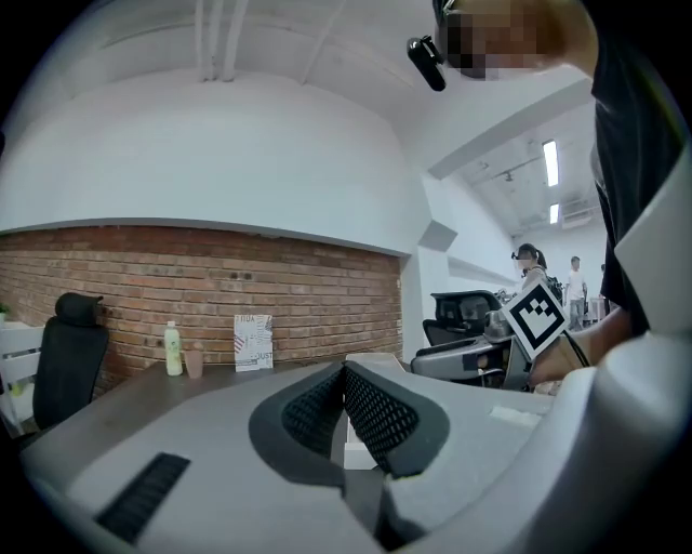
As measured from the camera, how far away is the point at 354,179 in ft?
3.416

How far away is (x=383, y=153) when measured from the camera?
127.1cm

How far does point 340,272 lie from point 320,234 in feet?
0.938

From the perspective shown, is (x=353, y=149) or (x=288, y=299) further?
(x=353, y=149)

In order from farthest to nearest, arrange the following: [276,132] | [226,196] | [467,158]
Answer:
[467,158], [276,132], [226,196]

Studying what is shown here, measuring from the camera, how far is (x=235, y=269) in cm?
76.3

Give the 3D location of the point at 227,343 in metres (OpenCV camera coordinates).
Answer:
(-0.597, 0.328, 0.690)

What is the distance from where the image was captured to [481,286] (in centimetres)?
205.9

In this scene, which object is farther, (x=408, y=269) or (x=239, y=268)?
(x=408, y=269)

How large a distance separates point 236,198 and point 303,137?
67.2 cm

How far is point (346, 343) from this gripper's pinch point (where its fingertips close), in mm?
948

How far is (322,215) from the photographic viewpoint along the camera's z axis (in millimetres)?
885

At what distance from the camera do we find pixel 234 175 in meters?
0.682

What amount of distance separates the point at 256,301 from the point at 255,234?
1.222ft

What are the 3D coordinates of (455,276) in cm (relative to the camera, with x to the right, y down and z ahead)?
(126.0, -2.7, 166.7)

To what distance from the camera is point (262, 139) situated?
77.4cm

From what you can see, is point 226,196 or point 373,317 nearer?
point 226,196

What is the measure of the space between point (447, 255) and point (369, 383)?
161.8 cm

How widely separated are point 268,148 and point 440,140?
4.577ft

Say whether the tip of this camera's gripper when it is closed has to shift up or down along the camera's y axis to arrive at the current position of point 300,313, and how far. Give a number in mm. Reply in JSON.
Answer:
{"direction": "down", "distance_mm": 141}

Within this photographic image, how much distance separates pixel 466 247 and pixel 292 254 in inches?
74.79

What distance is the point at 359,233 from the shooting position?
0.984 meters

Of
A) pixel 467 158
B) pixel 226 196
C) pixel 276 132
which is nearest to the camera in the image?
pixel 226 196

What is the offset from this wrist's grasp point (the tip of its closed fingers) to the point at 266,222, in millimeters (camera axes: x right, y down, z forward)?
(-399, -333, 629)

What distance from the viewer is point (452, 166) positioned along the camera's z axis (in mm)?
1116

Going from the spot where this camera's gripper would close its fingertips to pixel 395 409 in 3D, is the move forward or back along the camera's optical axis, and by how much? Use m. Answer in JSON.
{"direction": "back", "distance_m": 0.049}

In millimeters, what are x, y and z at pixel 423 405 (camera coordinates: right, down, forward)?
(32, 52, 53)
